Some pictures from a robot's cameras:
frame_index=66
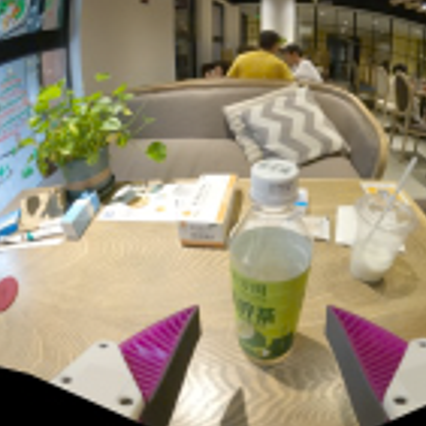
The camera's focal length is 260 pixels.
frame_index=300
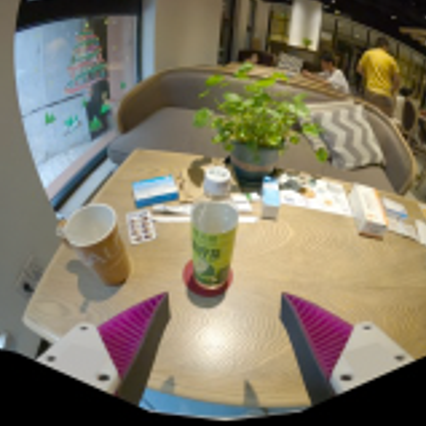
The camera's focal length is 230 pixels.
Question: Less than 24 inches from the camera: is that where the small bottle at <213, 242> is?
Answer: Yes

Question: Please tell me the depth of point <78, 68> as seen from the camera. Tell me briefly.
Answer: It's about 36.8 inches away.

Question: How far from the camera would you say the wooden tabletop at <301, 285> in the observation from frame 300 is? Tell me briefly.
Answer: Looks like 15.9 inches.

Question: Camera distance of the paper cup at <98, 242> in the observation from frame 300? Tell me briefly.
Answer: Somewhere near 11.6 inches.

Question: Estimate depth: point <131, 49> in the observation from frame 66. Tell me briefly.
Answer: I'd estimate 83.6 inches.

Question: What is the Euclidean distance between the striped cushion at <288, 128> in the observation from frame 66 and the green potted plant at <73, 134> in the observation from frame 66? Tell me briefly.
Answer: Just about 37.4 inches.

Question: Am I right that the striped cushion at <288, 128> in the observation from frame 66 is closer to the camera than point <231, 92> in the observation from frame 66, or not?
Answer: Yes

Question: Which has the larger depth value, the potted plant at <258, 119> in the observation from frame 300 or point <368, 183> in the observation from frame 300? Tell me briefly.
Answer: My answer is point <368, 183> in the observation from frame 300.

